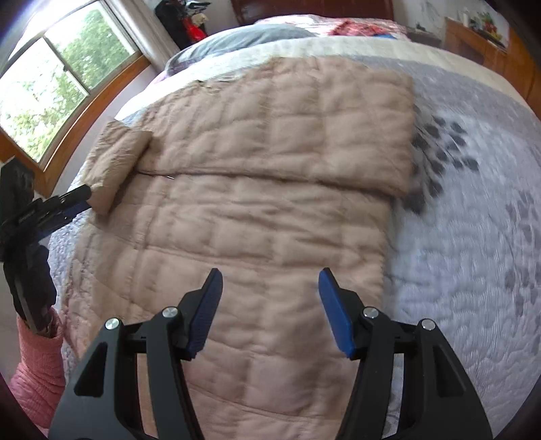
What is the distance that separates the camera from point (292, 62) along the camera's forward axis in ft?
0.89

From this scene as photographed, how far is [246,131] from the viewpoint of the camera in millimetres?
207

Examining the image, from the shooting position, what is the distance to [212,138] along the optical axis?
0.732 feet

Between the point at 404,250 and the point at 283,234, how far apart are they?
0.324 feet

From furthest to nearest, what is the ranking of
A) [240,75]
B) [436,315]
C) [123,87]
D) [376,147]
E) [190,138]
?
1. [123,87]
2. [240,75]
3. [190,138]
4. [376,147]
5. [436,315]

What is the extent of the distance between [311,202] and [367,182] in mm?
48

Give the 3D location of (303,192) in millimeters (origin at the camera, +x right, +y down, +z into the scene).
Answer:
(27, -25, 165)

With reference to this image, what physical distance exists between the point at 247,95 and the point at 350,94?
0.13 meters

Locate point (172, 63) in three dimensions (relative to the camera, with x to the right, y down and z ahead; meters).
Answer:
(-0.493, -0.797, 0.723)

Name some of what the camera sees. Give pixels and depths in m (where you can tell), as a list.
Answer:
- grey pillow (254, 37)
- tan quilted jacket (270, 210): 0.168 m
- sleeve (114, 162): 0.251 m
- grey patterned quilt (473, 237)
- window (50, 88)

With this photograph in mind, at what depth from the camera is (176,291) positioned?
0.534 feet

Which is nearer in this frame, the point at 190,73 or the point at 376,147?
the point at 376,147

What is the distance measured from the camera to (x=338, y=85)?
190 mm

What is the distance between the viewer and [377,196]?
0.15m

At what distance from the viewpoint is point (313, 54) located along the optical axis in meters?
0.31

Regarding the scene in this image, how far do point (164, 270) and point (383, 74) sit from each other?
333 mm

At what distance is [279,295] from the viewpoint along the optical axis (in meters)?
0.14

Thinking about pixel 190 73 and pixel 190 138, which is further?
pixel 190 73
